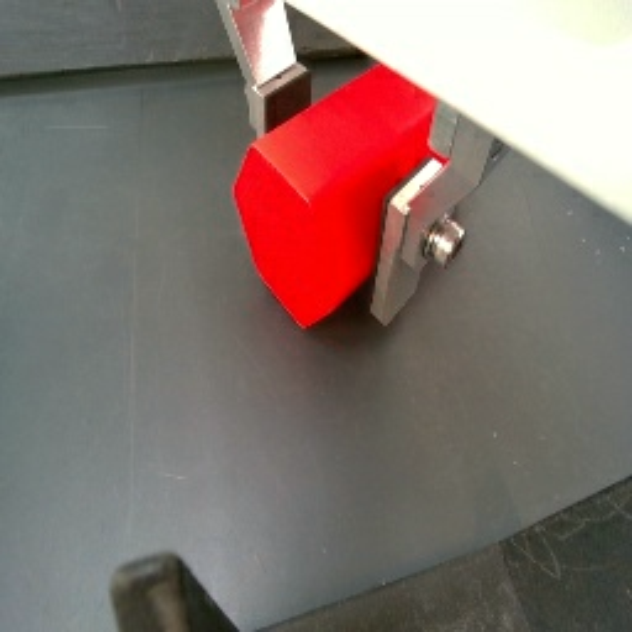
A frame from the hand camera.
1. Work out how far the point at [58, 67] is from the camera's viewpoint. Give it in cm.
20.0 centimeters
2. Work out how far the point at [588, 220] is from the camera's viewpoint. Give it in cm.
17.7 centimeters
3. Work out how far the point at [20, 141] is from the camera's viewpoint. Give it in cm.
18.5 centimeters
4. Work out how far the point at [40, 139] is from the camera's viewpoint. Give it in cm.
18.7 centimeters
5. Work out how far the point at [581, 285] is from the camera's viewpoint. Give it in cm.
15.9 centimeters
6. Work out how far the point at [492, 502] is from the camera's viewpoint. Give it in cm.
11.7 centimeters
